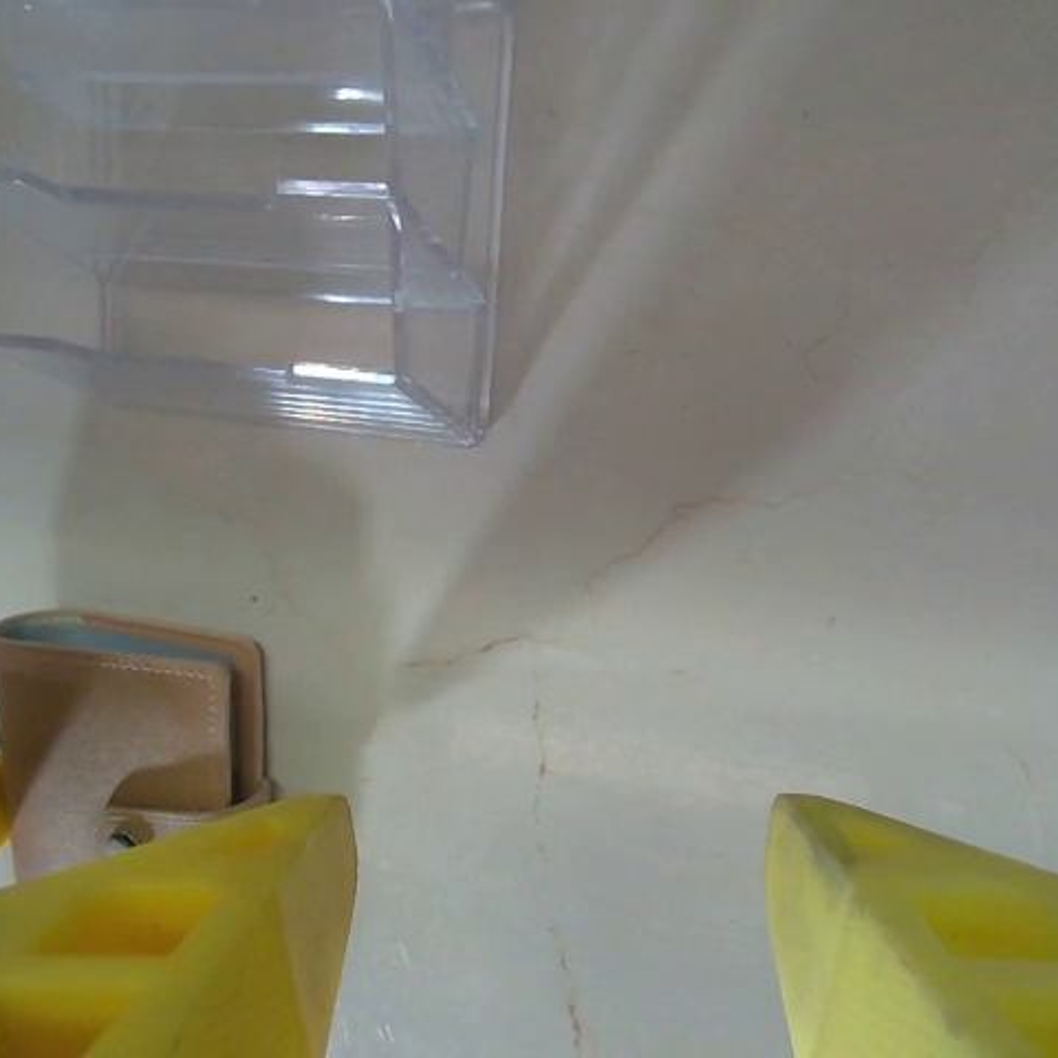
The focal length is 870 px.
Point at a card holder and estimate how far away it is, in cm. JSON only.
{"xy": [128, 721], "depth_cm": 22.6}
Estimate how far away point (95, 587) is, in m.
0.245
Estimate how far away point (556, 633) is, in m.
0.212
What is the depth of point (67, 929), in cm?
6.6
